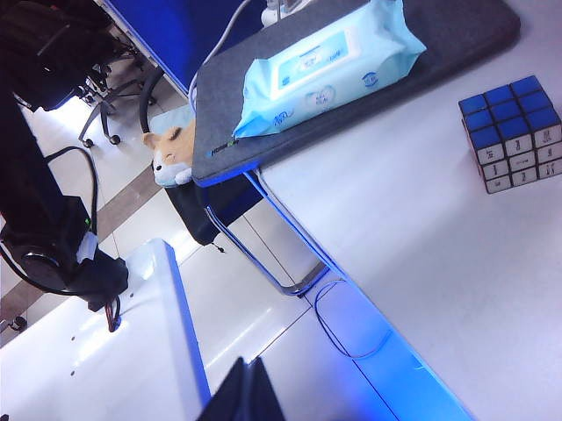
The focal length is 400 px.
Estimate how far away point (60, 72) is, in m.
2.464
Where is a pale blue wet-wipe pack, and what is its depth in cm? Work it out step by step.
Pixel: (367, 50)
Edge pixels: (243, 111), (407, 28)
Size in pixels = sqrt((407 - 243)**2 + (111 - 28)**2) = 184 px
Real size ~ 20.8 cm
Distance = focal length * real size / size in pixels = 400 * 20.8 / 184 = 45.2 cm
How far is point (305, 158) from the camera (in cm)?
48.2
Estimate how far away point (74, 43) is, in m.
2.389
